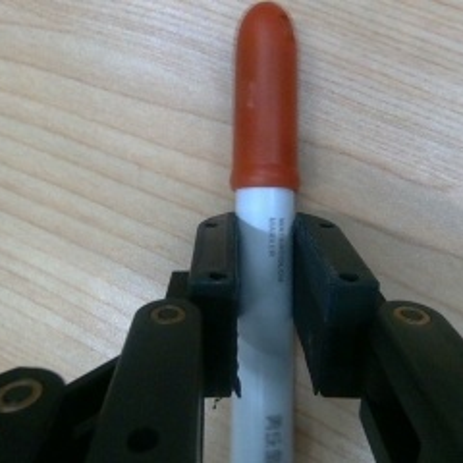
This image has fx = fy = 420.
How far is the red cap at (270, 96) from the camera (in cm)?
8.8
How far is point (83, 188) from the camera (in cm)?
11.9
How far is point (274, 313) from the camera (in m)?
0.09
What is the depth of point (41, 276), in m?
0.12
